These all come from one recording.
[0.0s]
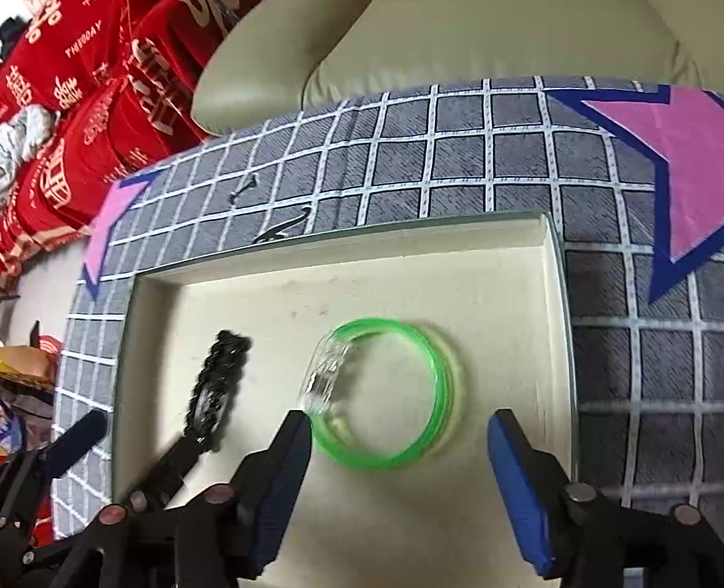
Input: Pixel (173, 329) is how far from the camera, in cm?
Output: 27.6 centimeters
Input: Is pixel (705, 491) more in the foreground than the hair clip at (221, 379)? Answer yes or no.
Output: yes
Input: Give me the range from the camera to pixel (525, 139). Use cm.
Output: 22.0 centimeters
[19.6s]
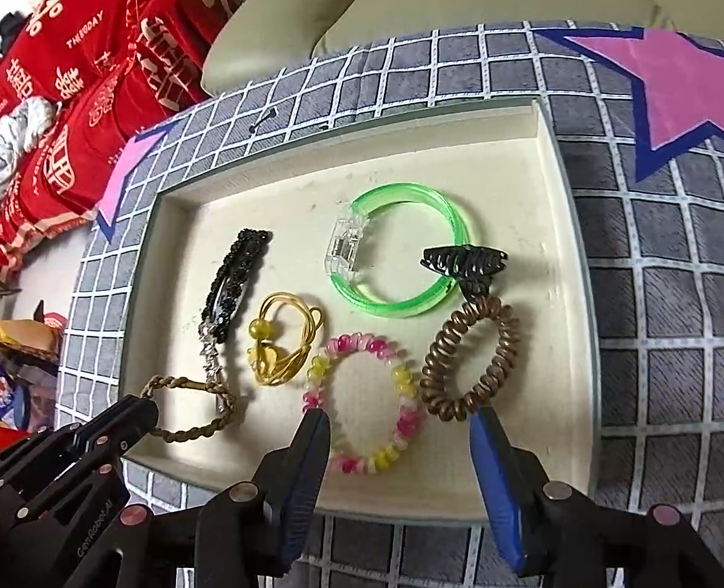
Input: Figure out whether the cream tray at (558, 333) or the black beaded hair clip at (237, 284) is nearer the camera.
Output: the cream tray
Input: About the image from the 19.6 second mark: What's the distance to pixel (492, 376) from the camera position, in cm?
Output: 16.6 centimeters
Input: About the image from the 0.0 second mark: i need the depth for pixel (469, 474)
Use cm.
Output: 16.7 centimeters
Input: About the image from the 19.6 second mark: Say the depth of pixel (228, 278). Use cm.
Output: 25.1 centimeters
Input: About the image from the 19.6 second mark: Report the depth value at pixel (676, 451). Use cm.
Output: 12.9 centimeters
